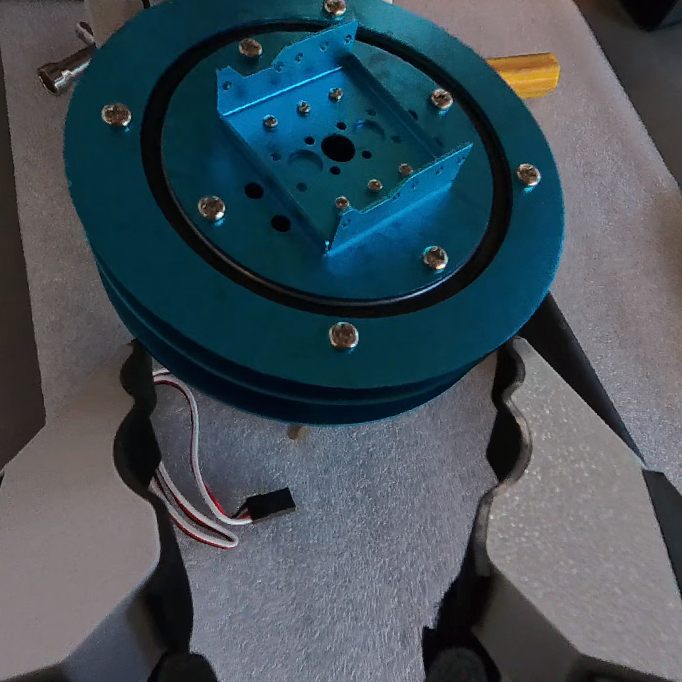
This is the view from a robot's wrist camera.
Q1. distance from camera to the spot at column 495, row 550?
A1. 72 mm

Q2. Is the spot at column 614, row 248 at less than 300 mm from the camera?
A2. Yes

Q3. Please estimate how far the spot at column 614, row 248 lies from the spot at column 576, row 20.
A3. 141 mm

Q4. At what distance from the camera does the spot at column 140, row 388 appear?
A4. 117 mm

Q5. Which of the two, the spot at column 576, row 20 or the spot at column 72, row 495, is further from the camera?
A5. The spot at column 576, row 20

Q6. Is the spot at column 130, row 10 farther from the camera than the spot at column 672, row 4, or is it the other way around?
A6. The spot at column 672, row 4

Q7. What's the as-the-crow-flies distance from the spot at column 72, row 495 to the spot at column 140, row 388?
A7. 39 mm

